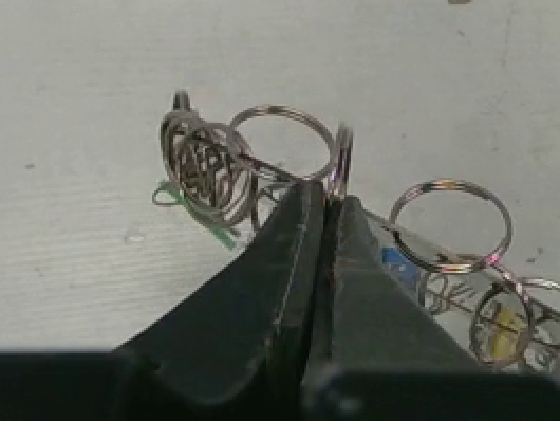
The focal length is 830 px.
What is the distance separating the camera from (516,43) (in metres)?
0.403

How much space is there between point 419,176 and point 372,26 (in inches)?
3.06

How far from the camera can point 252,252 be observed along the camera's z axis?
0.111m

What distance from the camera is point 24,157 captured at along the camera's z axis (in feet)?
1.257

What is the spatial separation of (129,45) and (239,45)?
0.169 ft

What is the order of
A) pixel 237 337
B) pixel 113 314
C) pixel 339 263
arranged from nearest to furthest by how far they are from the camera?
pixel 237 337 → pixel 339 263 → pixel 113 314

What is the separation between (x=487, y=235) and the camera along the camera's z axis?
386mm

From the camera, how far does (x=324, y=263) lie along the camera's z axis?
0.108 metres

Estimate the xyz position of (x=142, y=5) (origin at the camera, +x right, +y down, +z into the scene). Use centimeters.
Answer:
(-6.6, -9.9, 39.8)

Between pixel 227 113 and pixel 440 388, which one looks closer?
pixel 440 388

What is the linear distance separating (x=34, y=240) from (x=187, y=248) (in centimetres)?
6.6

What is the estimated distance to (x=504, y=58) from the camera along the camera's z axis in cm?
40.1

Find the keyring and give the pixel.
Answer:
[341,159]

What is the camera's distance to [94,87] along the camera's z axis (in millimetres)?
390

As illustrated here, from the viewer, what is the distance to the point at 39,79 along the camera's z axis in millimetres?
390

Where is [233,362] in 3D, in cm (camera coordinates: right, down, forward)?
(-0.4, 1.3, 7.7)

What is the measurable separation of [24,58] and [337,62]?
0.146 metres

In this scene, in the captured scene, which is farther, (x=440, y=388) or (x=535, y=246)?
(x=535, y=246)
